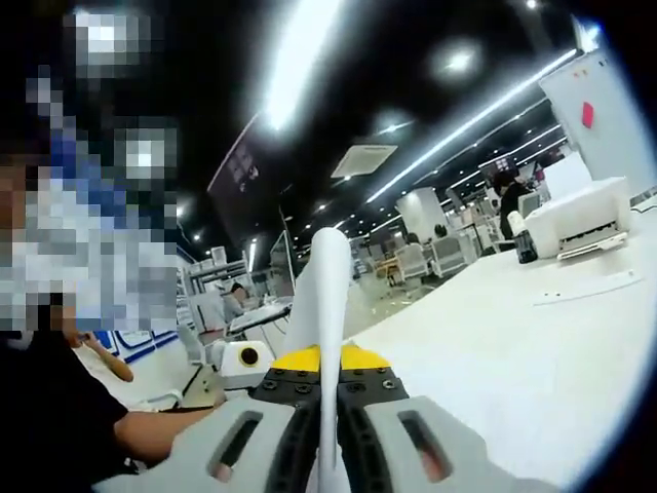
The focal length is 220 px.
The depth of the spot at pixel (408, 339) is 0.44 metres.
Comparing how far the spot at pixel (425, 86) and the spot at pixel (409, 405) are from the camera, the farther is the spot at pixel (425, 86).
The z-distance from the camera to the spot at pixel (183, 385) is 1.90 metres.
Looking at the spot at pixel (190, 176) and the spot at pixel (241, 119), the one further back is the spot at pixel (190, 176).
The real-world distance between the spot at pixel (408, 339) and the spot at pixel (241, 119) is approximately 2.59 metres.
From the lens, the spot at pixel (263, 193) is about 0.78 metres away.
